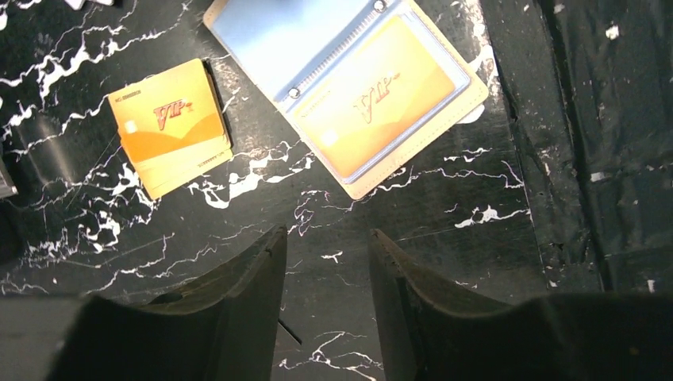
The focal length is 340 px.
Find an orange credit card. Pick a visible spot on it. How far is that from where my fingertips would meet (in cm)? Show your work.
Where the fingertips would meet: pixel (324, 234), depth ≈ 14.9 cm
Orange credit card: pixel (382, 90), depth ≈ 20.3 cm
Forward = object depth - fingertip depth = 20.3 - 14.9 = 5.4 cm
Right of the fingertips ≈ 3.3 cm
Down from the fingertips ≈ -7.9 cm
Distance = sqrt(forward^2 + right^2 + down^2) = sqrt(5.4^2 + 3.3^2 + (-7.9)^2) = 10.1 cm
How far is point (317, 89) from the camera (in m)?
0.213
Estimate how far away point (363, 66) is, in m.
0.203
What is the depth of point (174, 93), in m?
0.242
